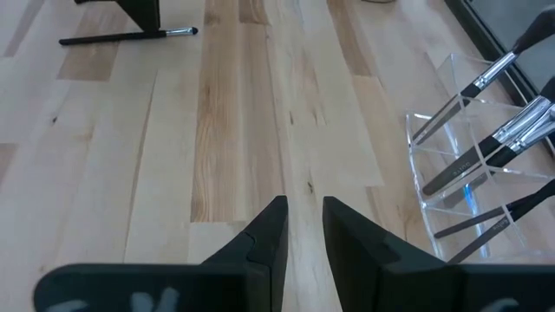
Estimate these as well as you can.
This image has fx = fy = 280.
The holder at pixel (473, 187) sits 9.7 in from the camera.
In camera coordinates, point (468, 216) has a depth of 10.3 in.
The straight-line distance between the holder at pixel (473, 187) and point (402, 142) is 3.1 in.
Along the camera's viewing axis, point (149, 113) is 10.4 in out.
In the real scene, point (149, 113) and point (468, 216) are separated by 12.4 in, point to point.
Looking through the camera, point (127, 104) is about 10.4 in away.
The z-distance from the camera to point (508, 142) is 8.9 in.
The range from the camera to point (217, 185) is 9.3 in.
